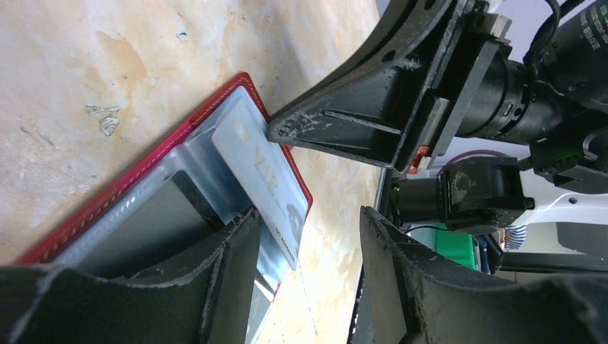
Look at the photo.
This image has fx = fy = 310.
[request] What distance separates the surface at (109, 243) from the camera? Tell me briefly.
[reply] The camera is separated from the surface at (109, 243) by 0.107 metres.
[request] What distance separates the surface at (101, 237) from the camera? Tell me briefly.
[reply] The camera is separated from the surface at (101, 237) by 0.105 metres.
[request] What distance separates the surface at (338, 252) from the camera? Tell me briefly.
[reply] The camera is separated from the surface at (338, 252) by 0.277 metres.
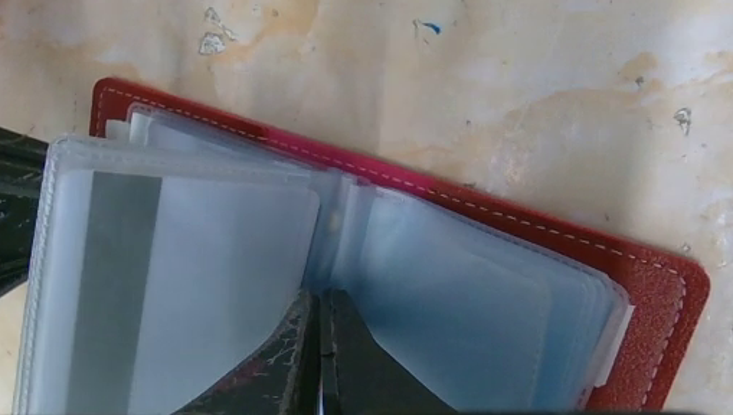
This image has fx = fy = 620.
[request] What distance separates the surface at (373, 376) from the camera? Tell me briefly.
[reply] The camera is separated from the surface at (373, 376) by 0.091 metres.
[request] What distance separates the surface at (195, 107) from the camera? Tell me briefly.
[reply] The camera is separated from the surface at (195, 107) by 0.164 metres.
[request] What distance separates the surface at (457, 333) from the camera? Tell me briefly.
[reply] The camera is separated from the surface at (457, 333) by 0.135 metres.
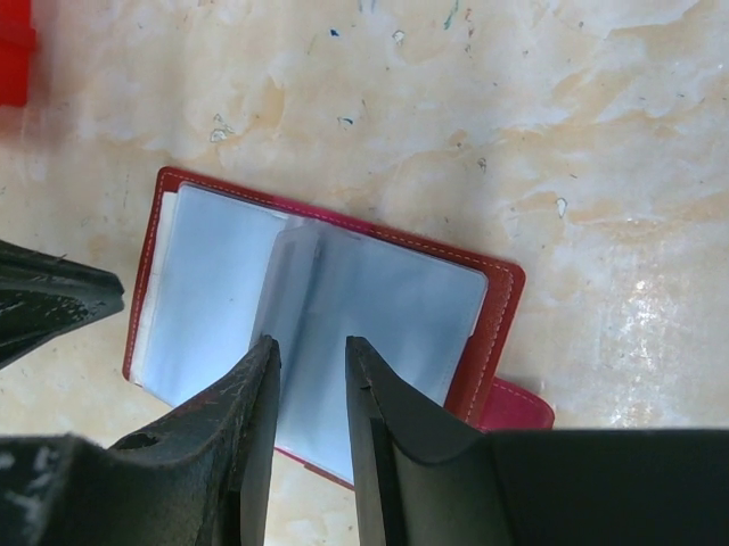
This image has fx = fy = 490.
[request] What distance separates the surface at (648, 379) from the camera? Tell me briefly.
[reply] The camera is separated from the surface at (648, 379) by 0.169 metres.
[request] What distance separates the surface at (653, 67) from the camera? Tell me briefly.
[reply] The camera is separated from the surface at (653, 67) by 0.161 metres.
[request] What distance separates the surface at (260, 350) from the camera? Tell me briefly.
[reply] The camera is separated from the surface at (260, 350) by 0.127 metres.
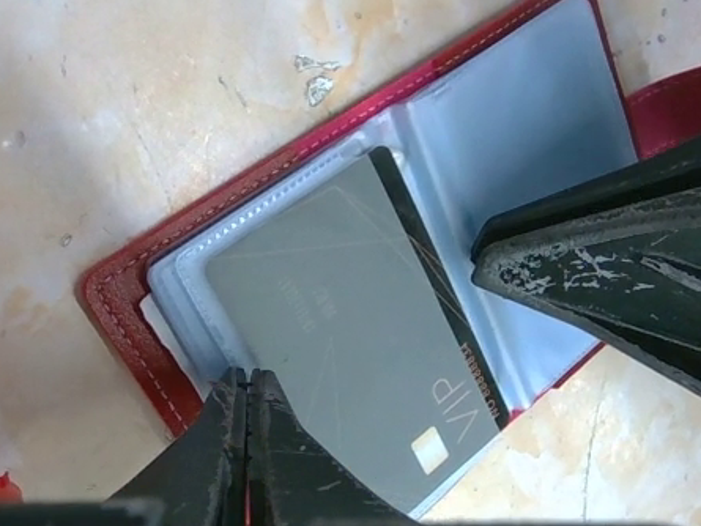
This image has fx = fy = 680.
[request] What distance separates the surface at (196, 65) from the camera? Tell me briefly.
[reply] The camera is separated from the surface at (196, 65) by 0.145 metres.
[request] What distance separates the surface at (366, 71) from the camera? Tell me briefly.
[reply] The camera is separated from the surface at (366, 71) by 0.169 metres.
[request] What distance separates the surface at (25, 114) from the camera? Tell me briefly.
[reply] The camera is separated from the surface at (25, 114) by 0.127 metres.
